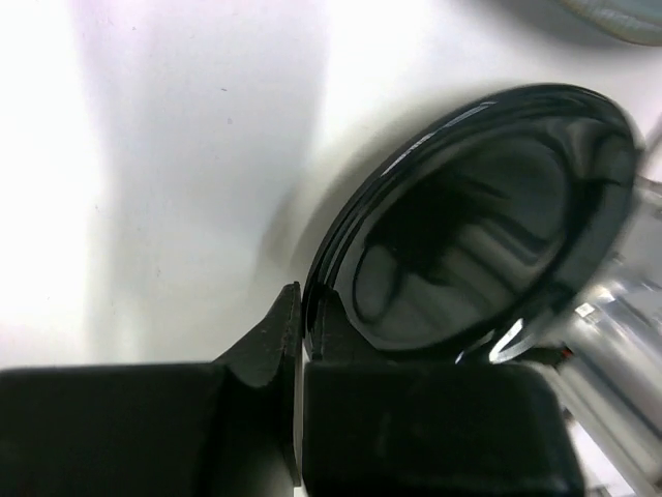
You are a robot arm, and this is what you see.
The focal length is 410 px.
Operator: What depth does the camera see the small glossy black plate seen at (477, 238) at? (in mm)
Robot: Estimated at 161 millimetres.
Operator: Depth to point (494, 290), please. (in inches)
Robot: Around 6.9 inches.
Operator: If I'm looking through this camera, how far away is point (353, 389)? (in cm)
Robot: Close to 3.3 centimetres.
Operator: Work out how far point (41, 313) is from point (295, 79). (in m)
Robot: Around 0.116 metres.
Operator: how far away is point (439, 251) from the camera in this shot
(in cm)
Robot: It's about 15.8 centimetres away.
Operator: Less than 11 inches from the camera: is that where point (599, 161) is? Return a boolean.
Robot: true
